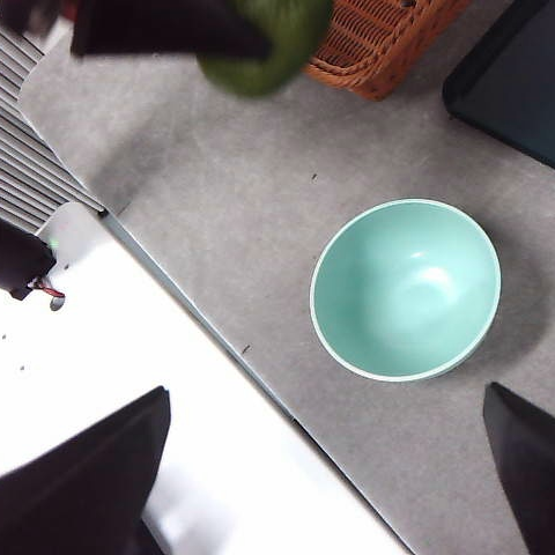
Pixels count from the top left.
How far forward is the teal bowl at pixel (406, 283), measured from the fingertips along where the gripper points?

Still 9.5 inches.

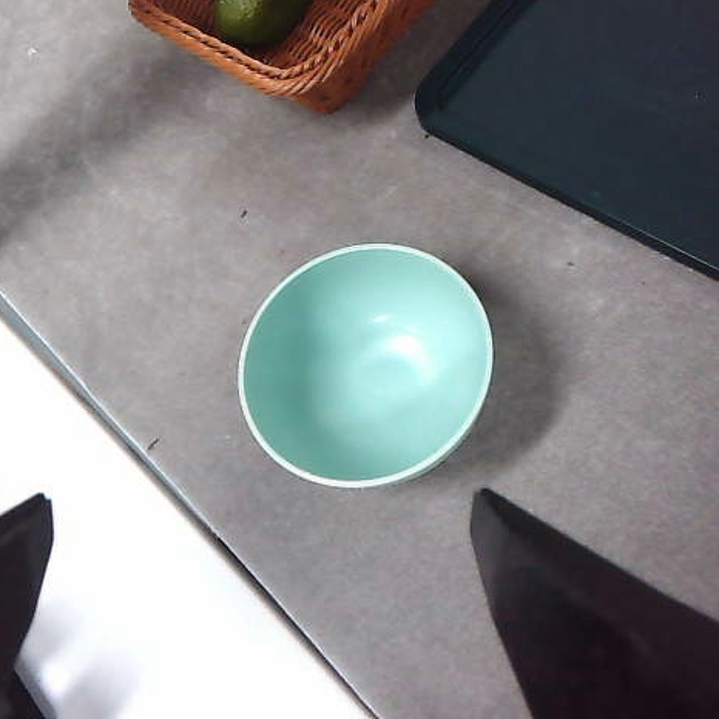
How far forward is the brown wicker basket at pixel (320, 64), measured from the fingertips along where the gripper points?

Still 12.4 inches.

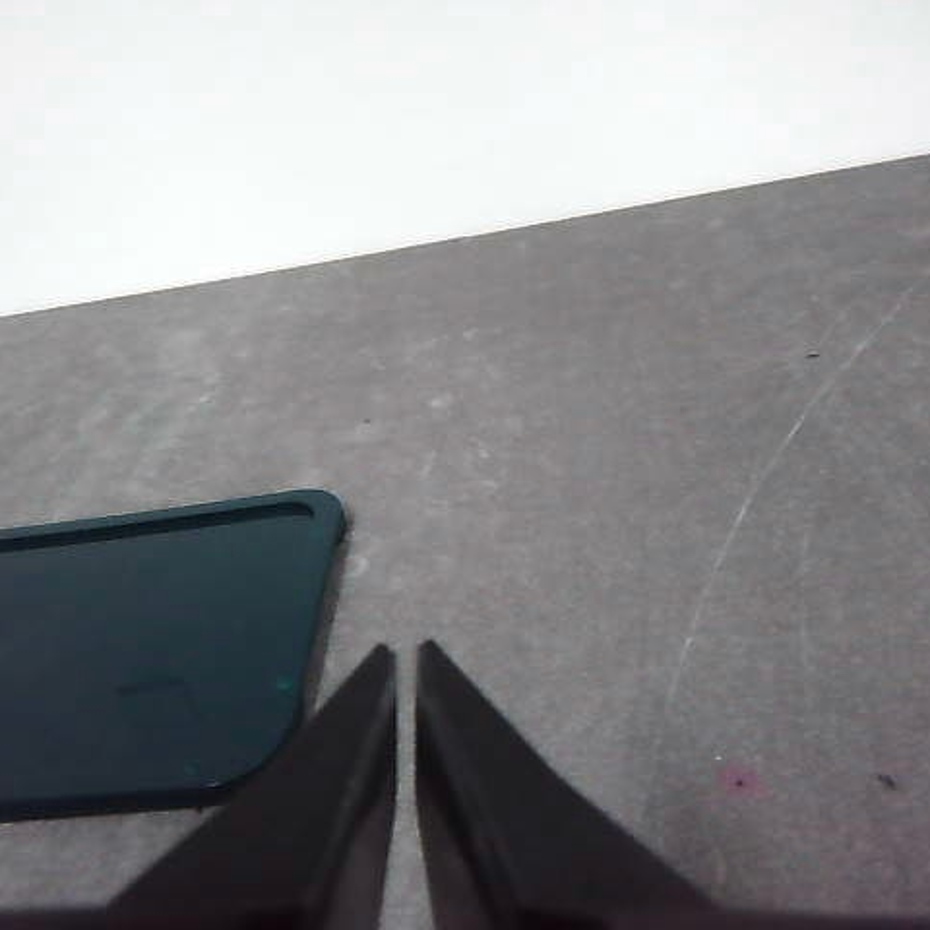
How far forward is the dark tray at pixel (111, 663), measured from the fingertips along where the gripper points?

Still 7.0 inches.

